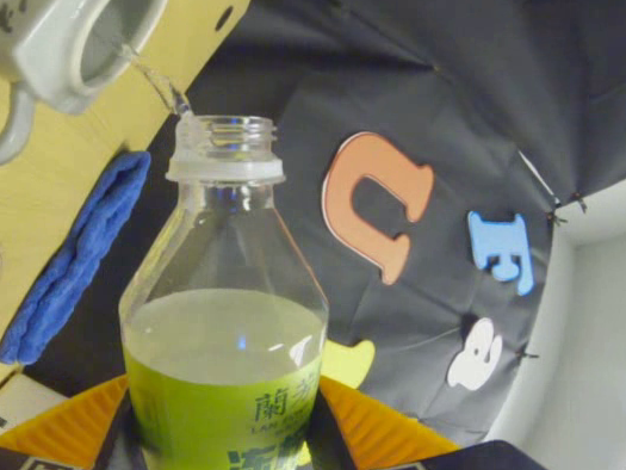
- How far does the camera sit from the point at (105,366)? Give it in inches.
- 23.0 inches
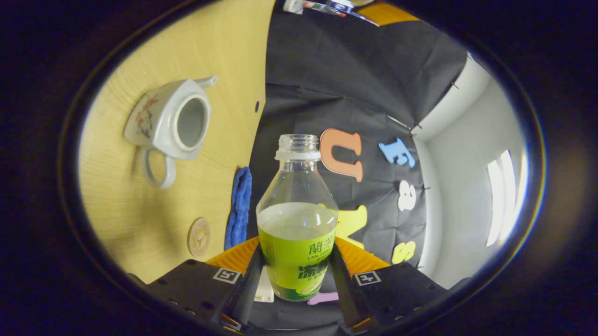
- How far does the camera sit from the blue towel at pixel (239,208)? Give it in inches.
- 17.2 inches
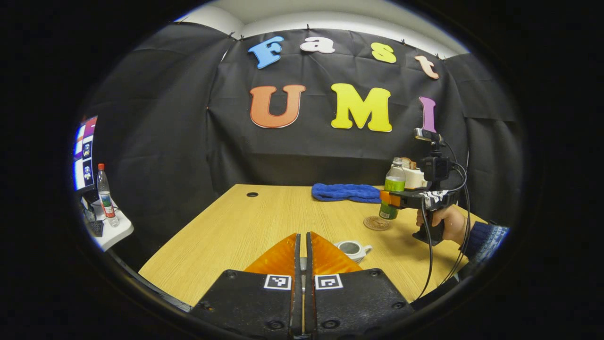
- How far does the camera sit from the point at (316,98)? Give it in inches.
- 27.9 inches
